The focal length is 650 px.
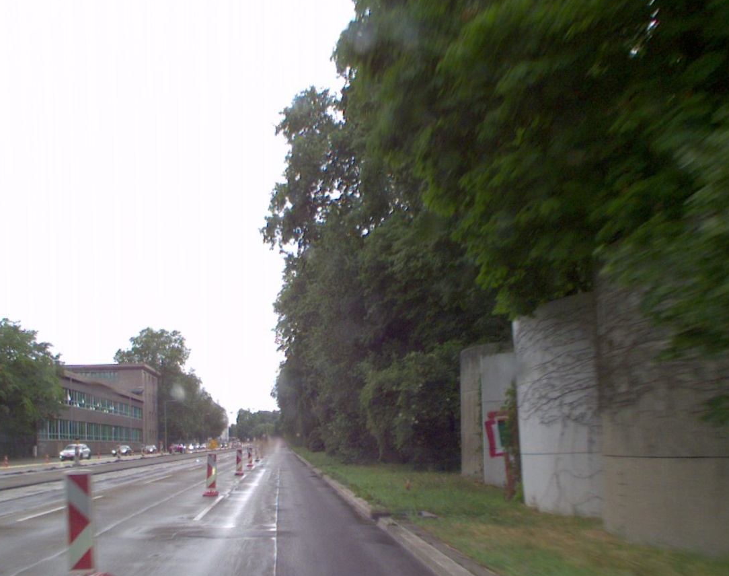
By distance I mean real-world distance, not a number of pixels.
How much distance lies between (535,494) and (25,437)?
63062mm

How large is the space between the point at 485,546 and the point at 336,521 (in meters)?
4.50

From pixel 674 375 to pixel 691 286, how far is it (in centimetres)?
326

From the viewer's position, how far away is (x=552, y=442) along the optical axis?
43.3 feet

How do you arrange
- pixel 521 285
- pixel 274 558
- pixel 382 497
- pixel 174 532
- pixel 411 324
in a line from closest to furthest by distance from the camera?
pixel 274 558, pixel 174 532, pixel 521 285, pixel 382 497, pixel 411 324

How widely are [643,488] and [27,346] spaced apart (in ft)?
204

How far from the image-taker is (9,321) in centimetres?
6448

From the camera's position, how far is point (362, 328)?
34.2 meters

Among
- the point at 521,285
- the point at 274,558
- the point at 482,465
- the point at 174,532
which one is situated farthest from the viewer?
the point at 482,465

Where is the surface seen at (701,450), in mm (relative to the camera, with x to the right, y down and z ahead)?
(4086, 2006, 8384)

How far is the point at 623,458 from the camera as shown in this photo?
377 inches

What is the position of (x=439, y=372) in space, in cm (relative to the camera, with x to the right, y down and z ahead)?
(283, 327, 2580)

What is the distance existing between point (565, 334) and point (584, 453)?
233cm

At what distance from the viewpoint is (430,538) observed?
9.09 metres

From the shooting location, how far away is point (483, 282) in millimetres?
12736

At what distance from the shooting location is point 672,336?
6.27 m

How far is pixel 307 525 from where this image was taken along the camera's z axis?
434 inches

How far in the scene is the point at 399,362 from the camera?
31.8m

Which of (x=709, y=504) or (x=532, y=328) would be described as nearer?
(x=709, y=504)

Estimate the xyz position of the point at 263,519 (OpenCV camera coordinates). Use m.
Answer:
(-1.93, 4.38, 11.94)

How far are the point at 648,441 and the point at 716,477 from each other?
1018 millimetres

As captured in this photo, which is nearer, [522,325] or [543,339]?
[543,339]
